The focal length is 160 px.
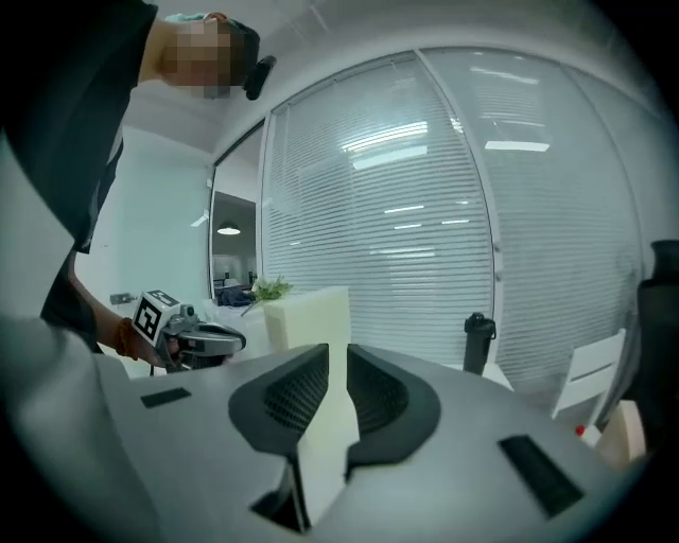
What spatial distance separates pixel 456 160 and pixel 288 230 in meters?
0.837

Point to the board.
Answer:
(307, 314)

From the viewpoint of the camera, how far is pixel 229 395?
0.044 m

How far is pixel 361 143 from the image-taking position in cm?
63.1

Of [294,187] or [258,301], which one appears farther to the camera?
[294,187]

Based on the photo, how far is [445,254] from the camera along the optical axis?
0.512m

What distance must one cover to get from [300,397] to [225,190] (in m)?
2.131

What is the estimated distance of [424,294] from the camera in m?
0.545

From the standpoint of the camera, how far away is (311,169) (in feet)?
2.476

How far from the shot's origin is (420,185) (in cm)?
53.4

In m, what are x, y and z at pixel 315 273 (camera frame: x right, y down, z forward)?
(-0.117, 0.022, 0.748)

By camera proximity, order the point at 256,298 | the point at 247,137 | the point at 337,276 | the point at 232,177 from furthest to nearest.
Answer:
the point at 232,177
the point at 247,137
the point at 337,276
the point at 256,298

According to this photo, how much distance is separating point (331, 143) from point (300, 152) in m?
0.202

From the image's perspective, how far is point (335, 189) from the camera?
696 mm

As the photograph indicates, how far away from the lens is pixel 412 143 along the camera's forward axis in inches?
20.94

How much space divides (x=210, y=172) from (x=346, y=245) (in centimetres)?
180.0

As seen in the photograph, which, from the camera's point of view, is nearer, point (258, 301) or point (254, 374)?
point (254, 374)

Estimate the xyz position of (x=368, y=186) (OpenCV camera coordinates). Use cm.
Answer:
(12.0, -34.9, 62.7)
